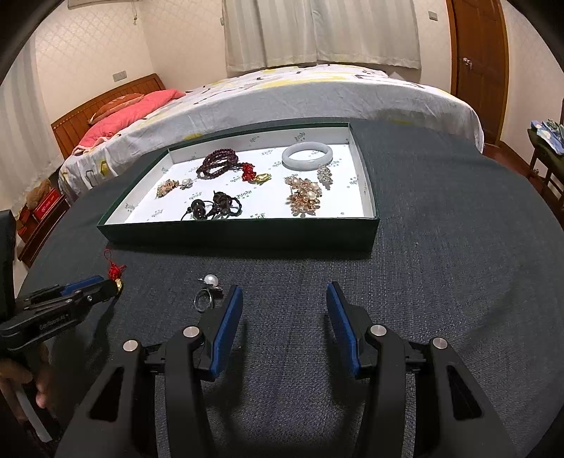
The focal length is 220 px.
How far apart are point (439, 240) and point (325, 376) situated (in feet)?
0.482

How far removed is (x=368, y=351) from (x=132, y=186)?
14.16 inches

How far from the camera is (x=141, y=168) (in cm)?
44.3

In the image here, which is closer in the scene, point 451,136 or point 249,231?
point 249,231

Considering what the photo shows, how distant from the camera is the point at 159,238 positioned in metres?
0.196

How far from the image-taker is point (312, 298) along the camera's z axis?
146mm

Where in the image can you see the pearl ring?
[206, 292]

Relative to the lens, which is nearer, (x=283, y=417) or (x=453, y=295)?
(x=283, y=417)

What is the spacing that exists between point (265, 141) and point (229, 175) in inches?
3.46

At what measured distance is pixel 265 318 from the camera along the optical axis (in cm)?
14.1

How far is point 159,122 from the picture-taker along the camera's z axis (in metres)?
0.555

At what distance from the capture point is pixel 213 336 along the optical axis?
0.074 meters

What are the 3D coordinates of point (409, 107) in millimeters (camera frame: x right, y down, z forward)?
(307, -317, 395)

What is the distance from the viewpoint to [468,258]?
5.40 inches

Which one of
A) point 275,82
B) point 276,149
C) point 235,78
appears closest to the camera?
point 276,149

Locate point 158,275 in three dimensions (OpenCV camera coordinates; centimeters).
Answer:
(-12.2, 3.8, 18.1)

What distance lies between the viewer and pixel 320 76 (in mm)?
534

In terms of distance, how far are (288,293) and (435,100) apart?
1.892 feet
